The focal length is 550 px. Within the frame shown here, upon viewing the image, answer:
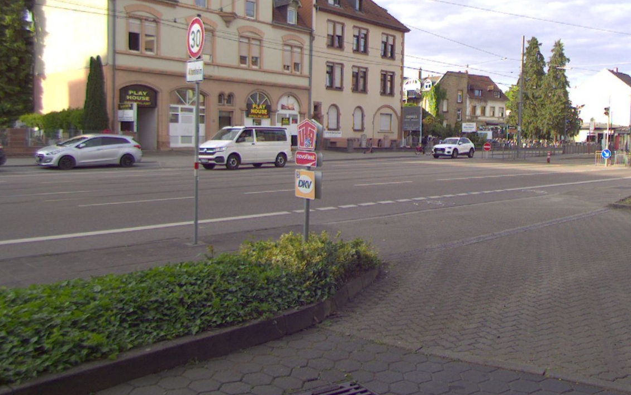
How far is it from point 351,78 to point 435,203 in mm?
38567

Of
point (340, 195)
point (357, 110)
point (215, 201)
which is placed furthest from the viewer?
point (357, 110)

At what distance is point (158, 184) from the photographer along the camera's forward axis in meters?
16.8

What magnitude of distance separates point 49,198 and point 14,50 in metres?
33.8

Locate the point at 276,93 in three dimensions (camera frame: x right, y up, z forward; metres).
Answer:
(-2.93, 7.67, 42.39)

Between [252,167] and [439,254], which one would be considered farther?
[252,167]

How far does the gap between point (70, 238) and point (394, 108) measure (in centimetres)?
4521

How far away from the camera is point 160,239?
8.85 m

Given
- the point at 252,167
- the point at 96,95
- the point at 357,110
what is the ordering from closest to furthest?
1. the point at 252,167
2. the point at 96,95
3. the point at 357,110

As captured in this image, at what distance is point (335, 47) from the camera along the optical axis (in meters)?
46.3

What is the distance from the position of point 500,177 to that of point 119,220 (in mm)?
15437

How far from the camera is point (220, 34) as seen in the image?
127 feet

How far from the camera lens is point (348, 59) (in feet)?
156

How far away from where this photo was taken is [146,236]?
9756mm

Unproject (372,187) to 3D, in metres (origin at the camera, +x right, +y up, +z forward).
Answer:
(1.81, 0.31, 17.10)

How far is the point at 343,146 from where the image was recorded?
44381 millimetres

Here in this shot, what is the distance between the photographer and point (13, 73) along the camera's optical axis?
42.4 meters

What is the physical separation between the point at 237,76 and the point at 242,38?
2.76m

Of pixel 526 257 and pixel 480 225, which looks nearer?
pixel 526 257

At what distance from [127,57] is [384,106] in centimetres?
2459

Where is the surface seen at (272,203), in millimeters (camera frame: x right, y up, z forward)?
(-998, -127, 13490)

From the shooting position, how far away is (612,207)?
12558 mm

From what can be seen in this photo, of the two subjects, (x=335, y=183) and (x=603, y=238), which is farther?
(x=335, y=183)
